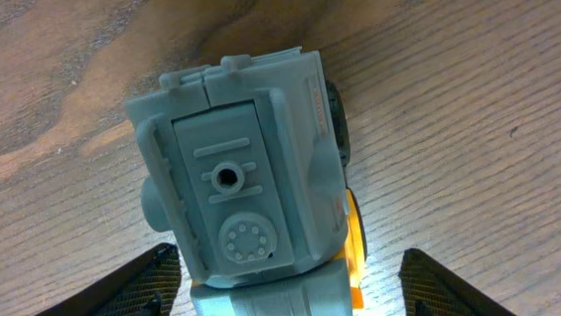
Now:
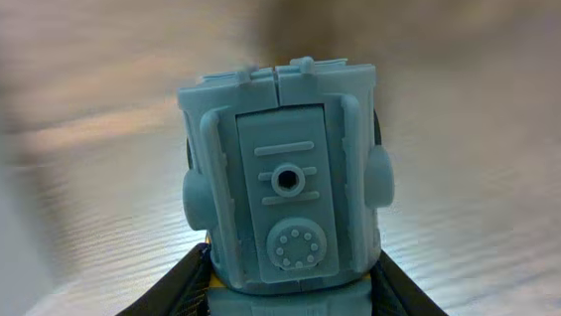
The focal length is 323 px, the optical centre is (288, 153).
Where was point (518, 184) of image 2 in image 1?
[449, 215]
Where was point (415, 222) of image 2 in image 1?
hidden
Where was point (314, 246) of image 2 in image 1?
moved
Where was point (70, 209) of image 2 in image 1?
out of view
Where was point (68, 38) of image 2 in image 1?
out of view
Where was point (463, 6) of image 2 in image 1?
[351, 3]
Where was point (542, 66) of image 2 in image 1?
[461, 71]
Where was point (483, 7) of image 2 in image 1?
[377, 2]
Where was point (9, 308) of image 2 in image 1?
out of view
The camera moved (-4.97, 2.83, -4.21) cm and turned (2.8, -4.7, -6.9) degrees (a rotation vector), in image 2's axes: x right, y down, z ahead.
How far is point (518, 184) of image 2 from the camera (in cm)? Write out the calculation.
In image 1: (449, 215)
Lens distortion: small
Corrected for the turn = (449, 215) rotated by (-2.8, 4.7, 6.9) degrees = (476, 256)
Disparity in y = 256 - 184 = 72 px
Pixels from centre = 256 - 153 = 103 px
Depth = (focal length * move down - pixels from centre * move ahead) / disparity = (323 * 2.83 - 103 * (-4.21)) / 72 = (914.09 - (-433.63)) / 72 = 1347.72 / 72 = 18.7 cm
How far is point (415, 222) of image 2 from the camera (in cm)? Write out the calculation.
In image 1: hidden, so can't triangulate
Depth by eye ~ 19.6 cm
